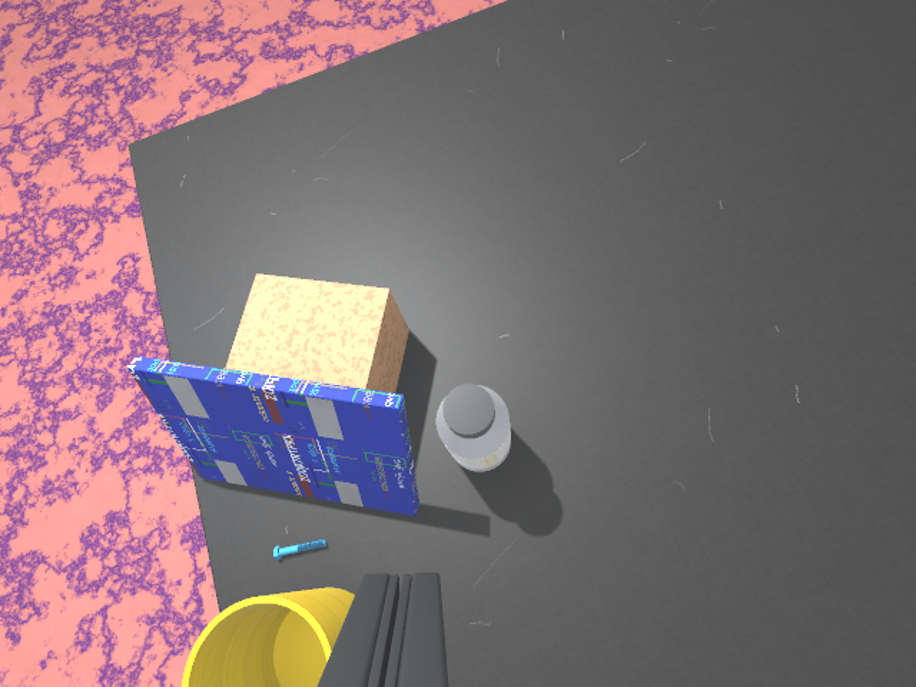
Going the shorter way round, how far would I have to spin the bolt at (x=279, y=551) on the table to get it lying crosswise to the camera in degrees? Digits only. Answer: 11
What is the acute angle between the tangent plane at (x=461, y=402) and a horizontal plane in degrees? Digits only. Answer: 0
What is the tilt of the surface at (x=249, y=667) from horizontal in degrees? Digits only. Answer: 89
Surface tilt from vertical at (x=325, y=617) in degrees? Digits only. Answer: 0
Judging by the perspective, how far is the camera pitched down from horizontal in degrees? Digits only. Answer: 69
